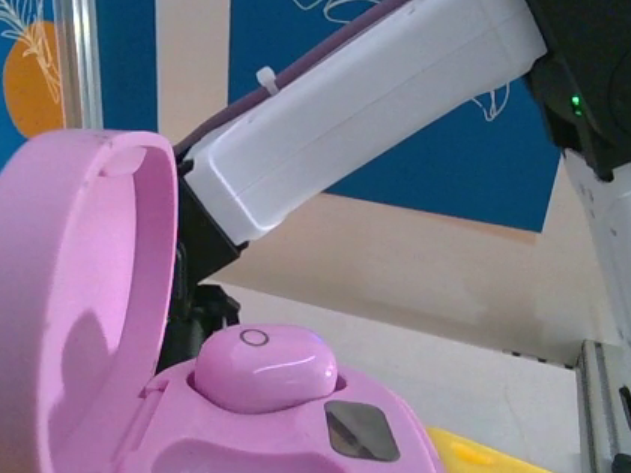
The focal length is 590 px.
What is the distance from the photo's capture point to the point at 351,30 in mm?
304

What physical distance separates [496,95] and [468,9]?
43.4cm

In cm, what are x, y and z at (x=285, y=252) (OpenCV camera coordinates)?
(-4.4, 2.3, 84.3)

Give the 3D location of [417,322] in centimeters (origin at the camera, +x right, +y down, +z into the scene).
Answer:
(13.7, 11.7, 81.1)

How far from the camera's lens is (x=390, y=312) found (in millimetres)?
820

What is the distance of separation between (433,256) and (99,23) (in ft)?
1.856

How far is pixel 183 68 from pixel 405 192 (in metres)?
0.345

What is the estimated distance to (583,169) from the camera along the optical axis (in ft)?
1.073

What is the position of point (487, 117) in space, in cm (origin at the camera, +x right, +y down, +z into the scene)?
(19.6, -13.6, 69.0)

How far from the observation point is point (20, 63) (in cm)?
75.1

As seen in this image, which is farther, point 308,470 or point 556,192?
point 556,192

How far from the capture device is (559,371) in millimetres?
672

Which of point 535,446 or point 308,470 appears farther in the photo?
point 535,446

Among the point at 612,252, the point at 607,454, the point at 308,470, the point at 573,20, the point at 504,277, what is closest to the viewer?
the point at 308,470

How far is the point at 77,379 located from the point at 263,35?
2.384 ft

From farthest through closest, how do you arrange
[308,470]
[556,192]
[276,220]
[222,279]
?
1. [222,279]
2. [556,192]
3. [276,220]
4. [308,470]

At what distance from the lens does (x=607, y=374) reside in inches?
26.64

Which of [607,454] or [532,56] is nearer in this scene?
[532,56]

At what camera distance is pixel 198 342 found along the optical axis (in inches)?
13.46

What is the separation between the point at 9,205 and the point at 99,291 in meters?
0.033

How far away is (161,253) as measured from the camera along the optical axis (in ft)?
0.295

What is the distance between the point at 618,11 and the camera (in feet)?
0.839

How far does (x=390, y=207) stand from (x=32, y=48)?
523 millimetres
